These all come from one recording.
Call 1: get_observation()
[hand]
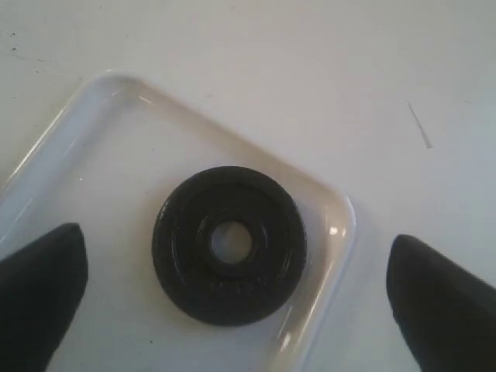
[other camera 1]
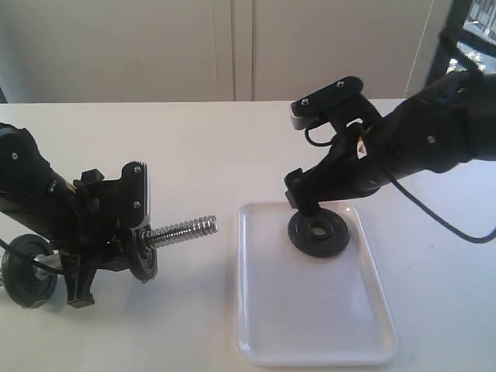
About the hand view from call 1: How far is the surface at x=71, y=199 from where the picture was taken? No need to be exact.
Relative to the camera, the surface at x=71, y=199 sits at a depth of 24 cm.
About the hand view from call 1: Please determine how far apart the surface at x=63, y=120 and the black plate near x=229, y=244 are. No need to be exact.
In the real scene, the surface at x=63, y=120 and the black plate near x=229, y=244 are separated by 13 cm, point to point.
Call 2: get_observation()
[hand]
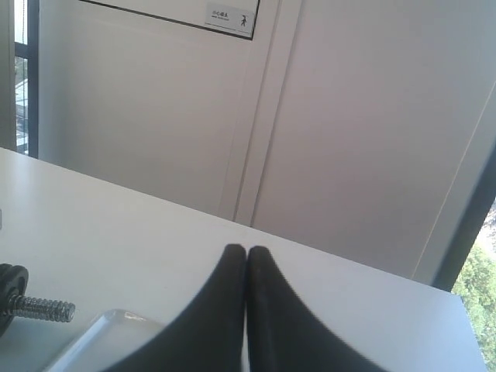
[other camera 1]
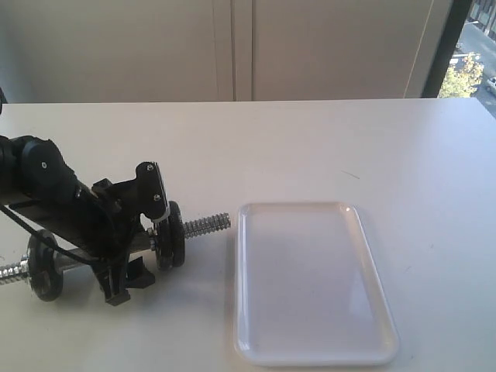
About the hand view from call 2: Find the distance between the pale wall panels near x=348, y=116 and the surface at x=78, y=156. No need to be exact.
A string stretched from the pale wall panels near x=348, y=116 to the surface at x=78, y=156 would measure 98 cm.
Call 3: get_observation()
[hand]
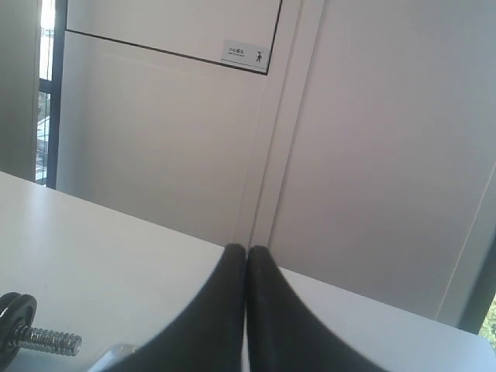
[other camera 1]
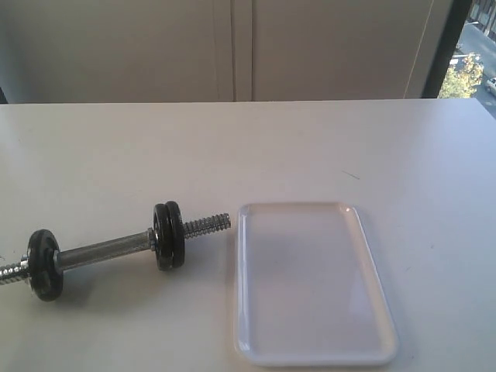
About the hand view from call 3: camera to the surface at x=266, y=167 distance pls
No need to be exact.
The surface at x=266, y=167 has a depth from the camera of 117 cm.
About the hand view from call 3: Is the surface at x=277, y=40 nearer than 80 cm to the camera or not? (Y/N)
N
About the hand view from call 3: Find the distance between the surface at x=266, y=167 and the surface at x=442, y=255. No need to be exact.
A straight line from the surface at x=266, y=167 to the surface at x=442, y=255 would be 55 cm long.
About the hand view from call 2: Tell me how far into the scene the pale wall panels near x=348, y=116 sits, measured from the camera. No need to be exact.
The pale wall panels near x=348, y=116 appears at a camera distance of 107 cm.
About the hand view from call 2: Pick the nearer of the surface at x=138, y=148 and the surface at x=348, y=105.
The nearer to the camera, of the surface at x=138, y=148 and the surface at x=348, y=105, is the surface at x=348, y=105.
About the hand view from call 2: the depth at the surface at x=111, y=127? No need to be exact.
Looking through the camera, the surface at x=111, y=127 is about 133 cm away.
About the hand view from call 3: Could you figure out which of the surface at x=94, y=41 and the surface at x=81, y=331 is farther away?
Out of the surface at x=94, y=41 and the surface at x=81, y=331, the one further from the camera is the surface at x=94, y=41.
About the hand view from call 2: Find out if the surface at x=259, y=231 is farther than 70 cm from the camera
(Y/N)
Y
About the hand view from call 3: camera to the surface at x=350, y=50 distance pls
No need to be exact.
The camera sees the surface at x=350, y=50 at a depth of 101 cm.
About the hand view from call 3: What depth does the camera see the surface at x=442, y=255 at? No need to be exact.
The distance from the camera to the surface at x=442, y=255 is 106 cm.
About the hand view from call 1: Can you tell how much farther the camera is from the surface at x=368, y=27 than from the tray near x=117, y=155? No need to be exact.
From the viewpoint, the surface at x=368, y=27 is farther than the tray near x=117, y=155 by approximately 6 cm.
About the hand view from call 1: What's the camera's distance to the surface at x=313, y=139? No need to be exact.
The estimated depth of the surface at x=313, y=139 from the camera is 27 cm.
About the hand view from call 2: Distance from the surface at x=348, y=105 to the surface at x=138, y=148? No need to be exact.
The vector from the surface at x=138, y=148 to the surface at x=348, y=105 has a length of 72 cm.
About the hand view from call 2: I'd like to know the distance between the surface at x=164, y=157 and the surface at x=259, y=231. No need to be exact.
The distance of the surface at x=164, y=157 from the surface at x=259, y=231 is about 58 cm.
